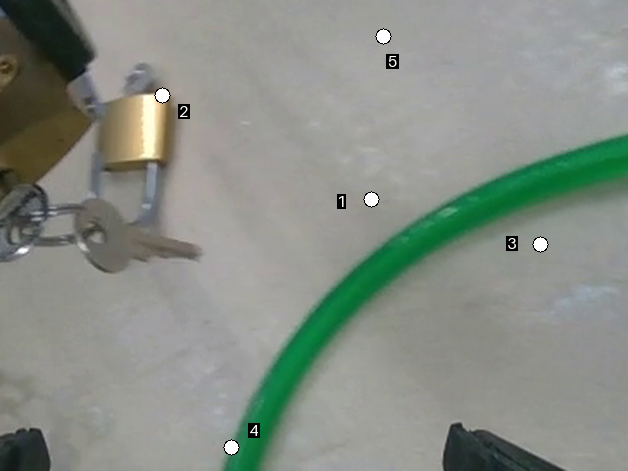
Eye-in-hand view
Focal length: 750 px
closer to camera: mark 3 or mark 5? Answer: Mark 3.
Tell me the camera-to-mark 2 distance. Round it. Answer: 33 centimeters.
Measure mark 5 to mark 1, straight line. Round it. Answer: 7 centimeters.
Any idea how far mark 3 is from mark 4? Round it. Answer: 14 centimeters.
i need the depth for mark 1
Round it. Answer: 29 centimeters.
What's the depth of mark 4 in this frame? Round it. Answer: 28 centimeters.
